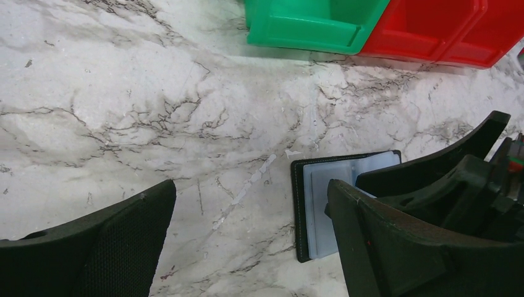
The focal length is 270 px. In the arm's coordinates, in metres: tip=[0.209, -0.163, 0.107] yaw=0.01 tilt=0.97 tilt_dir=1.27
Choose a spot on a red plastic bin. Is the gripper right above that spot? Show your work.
Red plastic bin: at (421, 25)
Spot straight below the gripper: (209, 176)
Gap right in the image ≈ 0.253 m
Gap up in the image ≈ 0.178 m
Image right, in the arm's axes = (cos(yaw), sin(yaw)) = (cos(0.01), sin(0.01)) = (1.000, 0.010)
Image up, in the arm's axes = (-sin(yaw), cos(yaw)) = (-0.010, 1.000)
Move = gap right * image right + gap up * image up = 0.253 * (1.000, 0.010) + 0.178 * (-0.010, 1.000) = (0.251, 0.181) m
New position = tip + move = (0.209, -0.163) + (0.251, 0.181) = (0.460, 0.018) m
Length of the move = sqrt(0.251^2 + 0.181^2) = 0.309 m
Lined up (within 0.02 m)? 0.309 >= 0.02, so no
